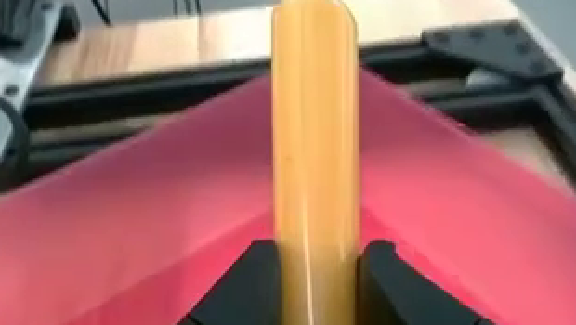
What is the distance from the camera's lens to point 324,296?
3.81 inches

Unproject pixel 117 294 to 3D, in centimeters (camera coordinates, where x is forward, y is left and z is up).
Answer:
(25.6, 7.4, -5.7)

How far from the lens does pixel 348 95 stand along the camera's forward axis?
4.33 inches

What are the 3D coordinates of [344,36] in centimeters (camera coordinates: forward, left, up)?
(11.4, -1.0, 2.4)

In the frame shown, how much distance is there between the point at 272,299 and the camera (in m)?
0.082

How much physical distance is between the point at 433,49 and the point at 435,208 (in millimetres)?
126

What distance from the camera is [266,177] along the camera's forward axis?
0.954 ft

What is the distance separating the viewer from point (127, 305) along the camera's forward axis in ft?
0.827

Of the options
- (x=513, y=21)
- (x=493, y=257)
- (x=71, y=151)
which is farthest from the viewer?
(x=513, y=21)

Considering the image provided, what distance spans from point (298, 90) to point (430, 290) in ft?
0.142

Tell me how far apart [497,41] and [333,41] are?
274 millimetres

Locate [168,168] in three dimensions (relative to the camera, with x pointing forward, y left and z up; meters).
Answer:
(0.261, 0.053, -0.002)

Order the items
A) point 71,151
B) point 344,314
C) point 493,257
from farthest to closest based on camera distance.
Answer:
1. point 71,151
2. point 493,257
3. point 344,314

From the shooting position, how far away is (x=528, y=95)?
32.0 cm

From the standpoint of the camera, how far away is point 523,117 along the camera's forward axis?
323mm

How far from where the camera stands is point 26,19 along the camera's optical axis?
0.398m

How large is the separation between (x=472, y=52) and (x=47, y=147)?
24.1cm

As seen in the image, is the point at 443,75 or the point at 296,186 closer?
the point at 296,186

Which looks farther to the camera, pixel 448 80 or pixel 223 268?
pixel 448 80

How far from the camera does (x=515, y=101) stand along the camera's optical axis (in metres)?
0.319

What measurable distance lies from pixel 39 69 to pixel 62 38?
1.68 inches

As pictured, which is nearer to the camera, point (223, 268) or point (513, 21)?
point (223, 268)

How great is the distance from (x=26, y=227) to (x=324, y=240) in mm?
159
